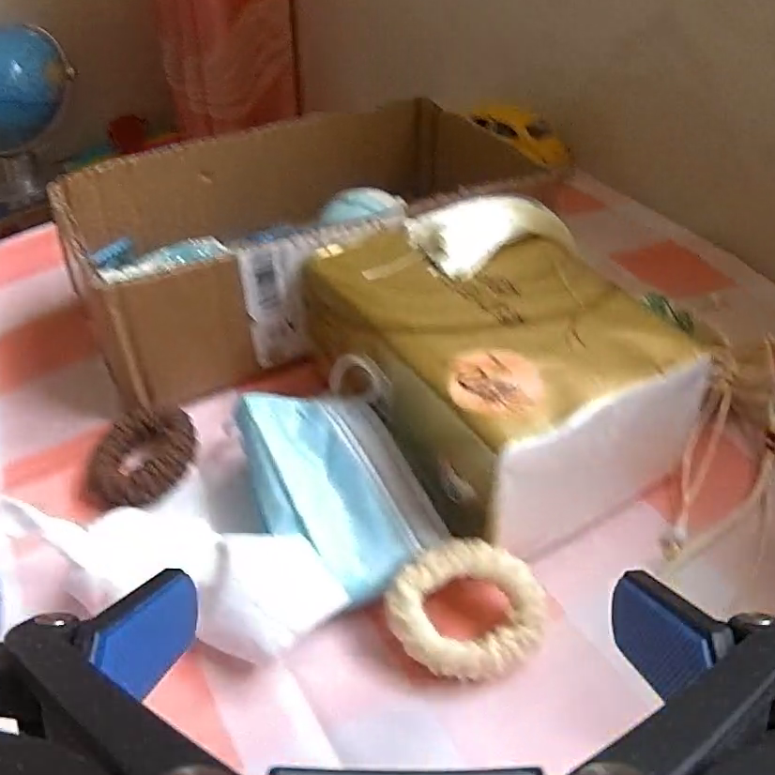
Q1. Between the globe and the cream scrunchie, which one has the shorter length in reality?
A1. The cream scrunchie.

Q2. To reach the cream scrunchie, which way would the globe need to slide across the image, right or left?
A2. Right.

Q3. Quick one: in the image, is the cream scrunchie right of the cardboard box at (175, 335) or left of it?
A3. Right.

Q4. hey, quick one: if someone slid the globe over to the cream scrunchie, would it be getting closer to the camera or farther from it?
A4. Closer.

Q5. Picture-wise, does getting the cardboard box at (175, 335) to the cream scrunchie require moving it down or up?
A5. Down.

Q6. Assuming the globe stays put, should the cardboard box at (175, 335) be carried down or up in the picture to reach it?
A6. Up.

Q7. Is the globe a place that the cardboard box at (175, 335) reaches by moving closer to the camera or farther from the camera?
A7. Farther.

